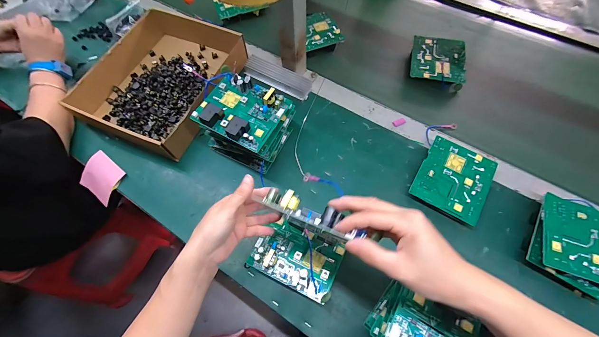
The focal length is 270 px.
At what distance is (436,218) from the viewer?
1.545 ft

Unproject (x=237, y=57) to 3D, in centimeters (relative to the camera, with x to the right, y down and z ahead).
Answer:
(-13.3, -23.6, 58.3)

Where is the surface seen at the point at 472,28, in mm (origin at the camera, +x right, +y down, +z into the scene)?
(436, -353, 689)

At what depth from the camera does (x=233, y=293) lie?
1.083 meters

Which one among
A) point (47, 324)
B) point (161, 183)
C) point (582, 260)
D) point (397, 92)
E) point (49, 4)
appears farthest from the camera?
point (47, 324)

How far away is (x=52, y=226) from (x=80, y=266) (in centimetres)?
63.4

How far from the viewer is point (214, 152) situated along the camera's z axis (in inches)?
21.19

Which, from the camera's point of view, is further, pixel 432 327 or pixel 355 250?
pixel 432 327

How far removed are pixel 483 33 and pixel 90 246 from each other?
152.1 cm

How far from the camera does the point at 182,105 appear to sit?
22.63 inches

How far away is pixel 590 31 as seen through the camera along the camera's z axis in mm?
645

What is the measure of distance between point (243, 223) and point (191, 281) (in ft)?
0.304

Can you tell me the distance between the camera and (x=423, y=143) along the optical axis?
0.533 meters

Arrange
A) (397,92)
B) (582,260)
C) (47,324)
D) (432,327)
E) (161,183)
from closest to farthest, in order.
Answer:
1. (432,327)
2. (582,260)
3. (161,183)
4. (397,92)
5. (47,324)

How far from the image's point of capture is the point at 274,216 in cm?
38.0

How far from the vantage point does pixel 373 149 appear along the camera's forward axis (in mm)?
535

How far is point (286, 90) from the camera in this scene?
1.918 ft

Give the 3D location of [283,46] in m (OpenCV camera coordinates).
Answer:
(-0.031, -0.240, 0.536)

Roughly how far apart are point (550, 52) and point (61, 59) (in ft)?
3.612

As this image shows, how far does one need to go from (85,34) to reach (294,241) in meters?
0.768

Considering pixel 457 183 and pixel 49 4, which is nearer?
pixel 457 183

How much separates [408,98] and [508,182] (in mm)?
249

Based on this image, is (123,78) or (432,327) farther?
(123,78)
